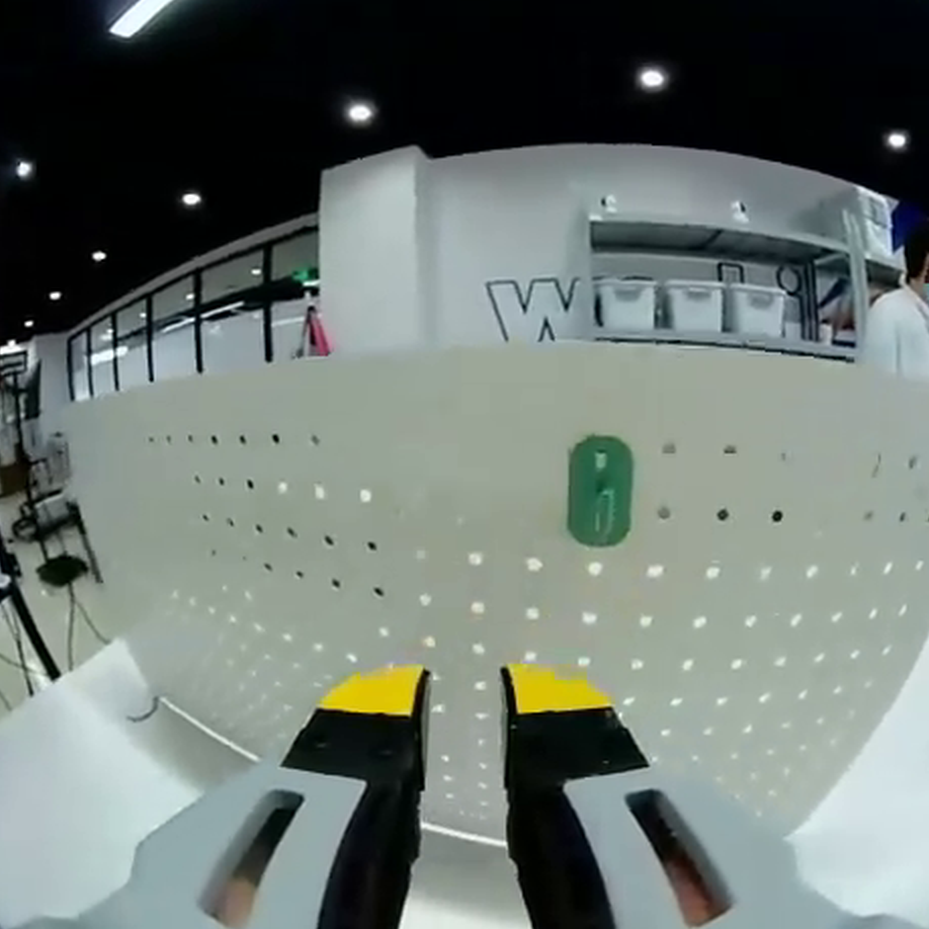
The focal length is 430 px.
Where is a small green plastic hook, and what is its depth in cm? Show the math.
Position in the image: (600, 490)
Opposite edges: (567, 490), (632, 490)
Size in pixels = 632 - 567 = 65 px
True size ≈ 2.6 cm
Depth = focal length × true size / size in pixels = 430 × 2.6 / 65 = 17.2 cm
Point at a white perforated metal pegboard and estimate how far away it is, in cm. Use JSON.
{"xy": [417, 575], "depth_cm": 19.8}
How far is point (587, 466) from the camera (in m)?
0.160
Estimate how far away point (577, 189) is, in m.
2.160
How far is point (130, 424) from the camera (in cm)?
24.8
